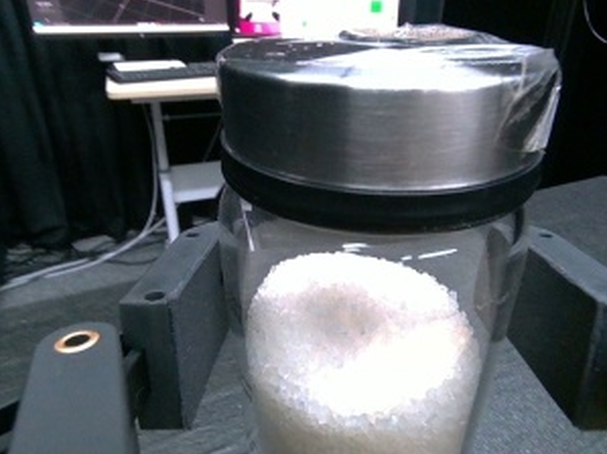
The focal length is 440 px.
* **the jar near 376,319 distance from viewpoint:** 73 millimetres
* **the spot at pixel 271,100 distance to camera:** 64 millimetres
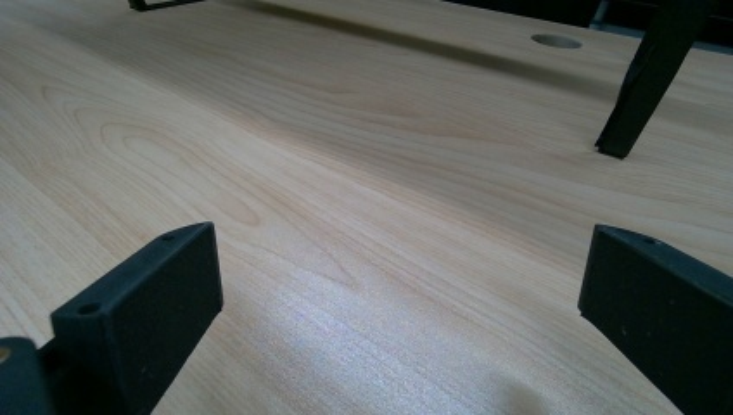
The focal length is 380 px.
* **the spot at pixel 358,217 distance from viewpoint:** 211 millimetres
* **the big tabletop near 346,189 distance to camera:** 230 millimetres
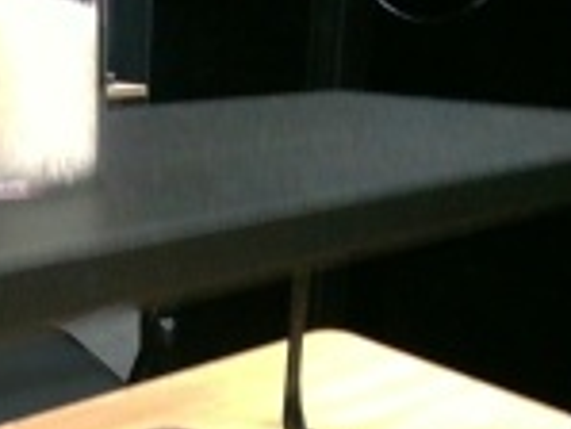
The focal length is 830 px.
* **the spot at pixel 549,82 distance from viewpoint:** 1386 millimetres
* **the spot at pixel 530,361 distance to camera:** 1374 millimetres
